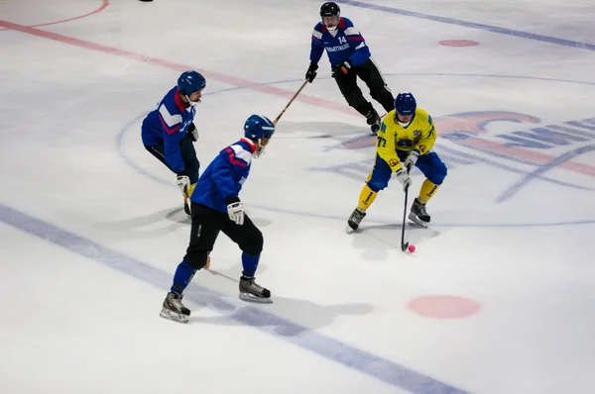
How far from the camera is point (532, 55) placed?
2491 cm

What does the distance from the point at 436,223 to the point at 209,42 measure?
12265 millimetres

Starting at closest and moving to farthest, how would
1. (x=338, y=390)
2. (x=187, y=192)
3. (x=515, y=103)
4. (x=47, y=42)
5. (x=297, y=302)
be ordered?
(x=338, y=390) < (x=297, y=302) < (x=187, y=192) < (x=515, y=103) < (x=47, y=42)

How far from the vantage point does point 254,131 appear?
36.7 feet

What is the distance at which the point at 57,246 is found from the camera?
13500 mm

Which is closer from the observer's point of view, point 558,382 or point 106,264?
point 558,382

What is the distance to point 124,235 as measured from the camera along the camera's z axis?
1396cm

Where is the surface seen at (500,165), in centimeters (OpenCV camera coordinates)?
(170, -26, 1697)

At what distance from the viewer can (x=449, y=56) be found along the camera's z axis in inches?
971

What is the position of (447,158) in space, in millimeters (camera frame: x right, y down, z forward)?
(1287, -327, 17375)

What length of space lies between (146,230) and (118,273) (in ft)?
5.02

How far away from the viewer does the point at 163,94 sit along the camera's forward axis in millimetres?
21266

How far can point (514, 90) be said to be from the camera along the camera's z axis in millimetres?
21687

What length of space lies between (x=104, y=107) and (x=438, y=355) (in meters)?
10.3

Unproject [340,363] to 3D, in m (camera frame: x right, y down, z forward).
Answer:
(0.22, 0.86, 10.45)

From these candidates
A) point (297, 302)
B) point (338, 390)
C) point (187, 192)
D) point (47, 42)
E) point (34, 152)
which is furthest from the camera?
point (47, 42)

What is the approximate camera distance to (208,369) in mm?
10359

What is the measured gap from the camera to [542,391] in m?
9.91

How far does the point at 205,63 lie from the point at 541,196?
9.17 m

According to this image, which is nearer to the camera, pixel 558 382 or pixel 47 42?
pixel 558 382

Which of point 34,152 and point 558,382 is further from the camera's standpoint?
point 34,152

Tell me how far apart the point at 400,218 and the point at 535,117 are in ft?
17.3

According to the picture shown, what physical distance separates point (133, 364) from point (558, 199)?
5746 mm
